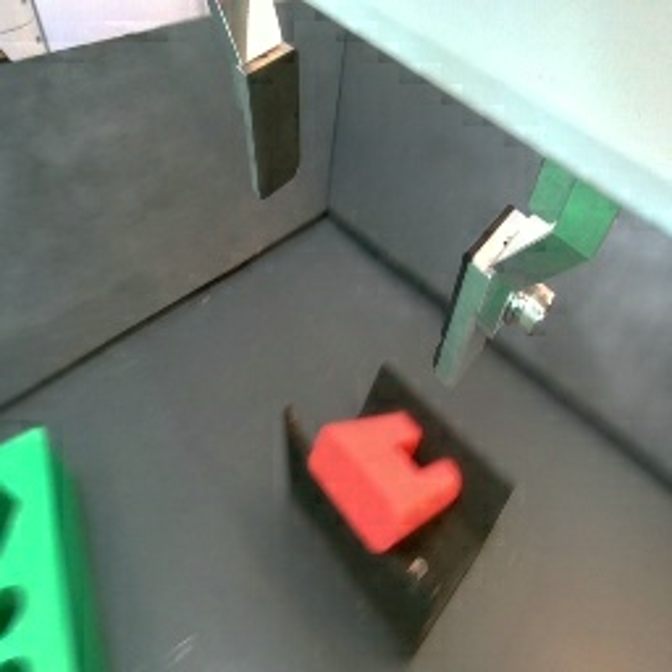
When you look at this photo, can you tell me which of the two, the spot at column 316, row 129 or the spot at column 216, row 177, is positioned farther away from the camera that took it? the spot at column 316, row 129
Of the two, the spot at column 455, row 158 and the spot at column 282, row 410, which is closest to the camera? the spot at column 282, row 410
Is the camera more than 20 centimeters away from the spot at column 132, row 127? yep
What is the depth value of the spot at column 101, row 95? 40.0 centimeters
